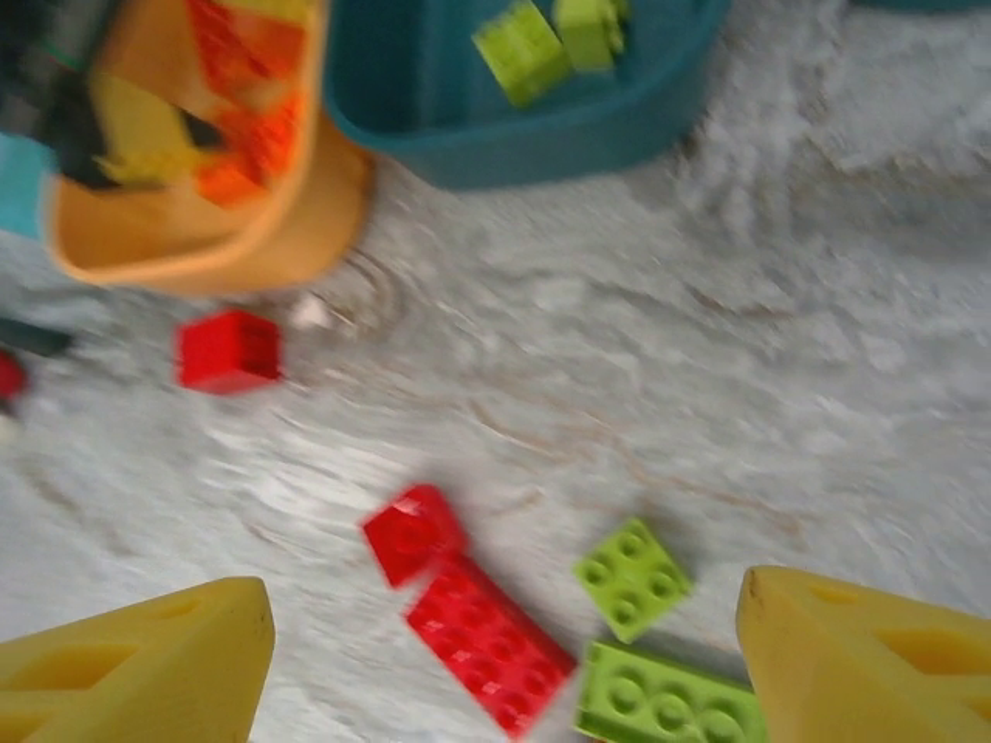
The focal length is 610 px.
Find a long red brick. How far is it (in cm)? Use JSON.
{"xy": [486, 644], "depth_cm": 22.6}
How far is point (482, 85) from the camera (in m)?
0.298
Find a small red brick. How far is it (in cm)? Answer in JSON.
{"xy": [412, 531], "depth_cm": 24.3}
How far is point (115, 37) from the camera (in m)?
0.213
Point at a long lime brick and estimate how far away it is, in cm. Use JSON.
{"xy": [666, 700], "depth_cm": 20.7}
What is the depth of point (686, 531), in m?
0.226
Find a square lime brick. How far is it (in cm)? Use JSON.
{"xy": [632, 575], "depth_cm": 21.2}
